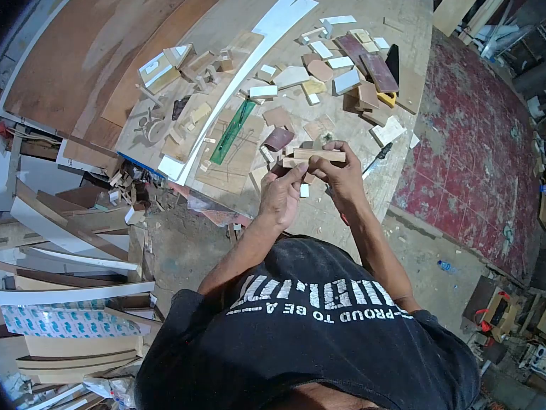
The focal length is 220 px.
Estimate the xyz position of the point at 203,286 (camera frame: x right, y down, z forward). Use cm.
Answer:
(-13.6, 15.6, 38.5)

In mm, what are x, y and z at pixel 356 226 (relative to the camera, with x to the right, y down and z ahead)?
(153, 38, 378)

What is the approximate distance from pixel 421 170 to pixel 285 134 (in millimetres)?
1173

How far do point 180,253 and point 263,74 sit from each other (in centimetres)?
131.3

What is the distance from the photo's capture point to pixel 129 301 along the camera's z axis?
1.310 m

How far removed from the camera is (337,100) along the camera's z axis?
72.5 cm

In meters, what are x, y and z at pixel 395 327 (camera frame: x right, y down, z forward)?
(0.142, 0.144, 0.197)

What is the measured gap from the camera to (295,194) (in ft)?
1.381

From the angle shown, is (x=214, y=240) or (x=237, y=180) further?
(x=214, y=240)

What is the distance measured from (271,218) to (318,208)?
379mm

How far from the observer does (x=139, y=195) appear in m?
1.470

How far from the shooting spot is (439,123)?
126.5 centimetres

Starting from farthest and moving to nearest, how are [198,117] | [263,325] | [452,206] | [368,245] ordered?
[452,206], [198,117], [368,245], [263,325]

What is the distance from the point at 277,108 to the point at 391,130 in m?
0.435

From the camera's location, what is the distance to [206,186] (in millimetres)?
735

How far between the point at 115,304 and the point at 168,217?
0.756 m

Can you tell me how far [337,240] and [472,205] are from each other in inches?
61.11

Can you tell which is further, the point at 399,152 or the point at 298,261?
the point at 399,152

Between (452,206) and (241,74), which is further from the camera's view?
(452,206)

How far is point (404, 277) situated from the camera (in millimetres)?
354

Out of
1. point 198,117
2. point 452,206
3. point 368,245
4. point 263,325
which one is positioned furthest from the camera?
point 452,206

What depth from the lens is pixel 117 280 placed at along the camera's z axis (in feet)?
4.648

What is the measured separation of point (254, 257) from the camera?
385mm
